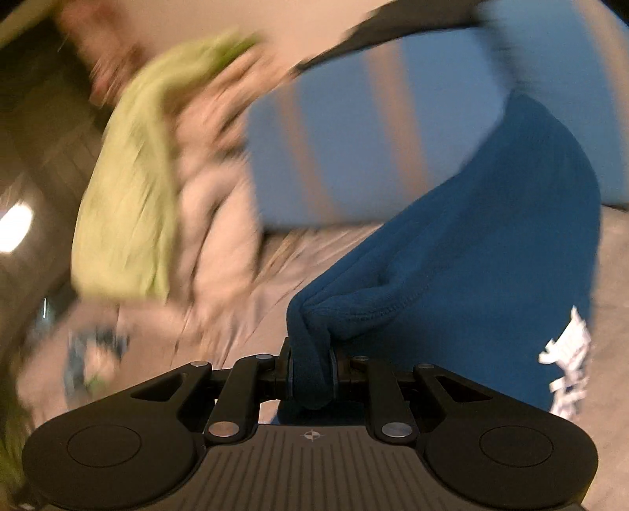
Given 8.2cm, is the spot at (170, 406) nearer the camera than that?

yes

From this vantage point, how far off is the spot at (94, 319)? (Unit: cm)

87.7

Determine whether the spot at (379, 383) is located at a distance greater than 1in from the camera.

yes

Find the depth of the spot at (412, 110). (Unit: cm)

38.5

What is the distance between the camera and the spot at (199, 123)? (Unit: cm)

59.9

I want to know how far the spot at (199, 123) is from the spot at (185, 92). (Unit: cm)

12.4

